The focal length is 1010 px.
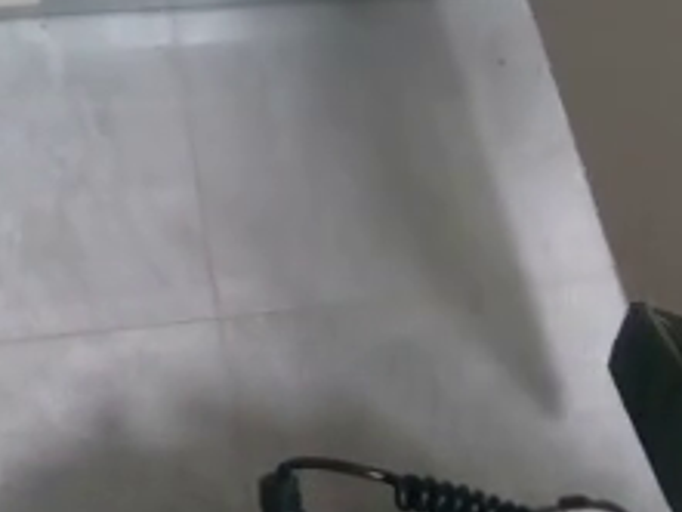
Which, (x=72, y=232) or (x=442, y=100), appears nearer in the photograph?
(x=72, y=232)

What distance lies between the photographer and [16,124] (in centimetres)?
80.4

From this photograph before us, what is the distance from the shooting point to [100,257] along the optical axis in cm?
80.1

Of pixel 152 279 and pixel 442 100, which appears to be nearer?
pixel 152 279

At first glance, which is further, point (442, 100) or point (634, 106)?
point (442, 100)

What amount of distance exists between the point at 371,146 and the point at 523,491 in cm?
32.1

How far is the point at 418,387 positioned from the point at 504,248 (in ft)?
0.497

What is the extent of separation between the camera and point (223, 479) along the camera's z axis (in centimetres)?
78.3

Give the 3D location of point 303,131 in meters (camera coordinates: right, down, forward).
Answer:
(-0.034, -0.105, 0.888)

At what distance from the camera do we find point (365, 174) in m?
0.897

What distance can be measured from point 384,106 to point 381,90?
0.014 meters

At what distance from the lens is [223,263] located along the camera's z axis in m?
0.834

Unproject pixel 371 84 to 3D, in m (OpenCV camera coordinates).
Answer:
(0.023, -0.146, 0.919)

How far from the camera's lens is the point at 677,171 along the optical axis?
2.513 feet

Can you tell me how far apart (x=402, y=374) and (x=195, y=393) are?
6.99 inches

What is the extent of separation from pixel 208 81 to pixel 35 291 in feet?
0.764

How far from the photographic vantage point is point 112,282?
0.799m

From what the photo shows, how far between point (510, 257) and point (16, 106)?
441 mm

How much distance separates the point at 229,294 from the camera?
2.718 feet

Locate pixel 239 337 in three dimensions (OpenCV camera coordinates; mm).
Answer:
(-83, 67, 821)

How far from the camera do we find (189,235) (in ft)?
2.726
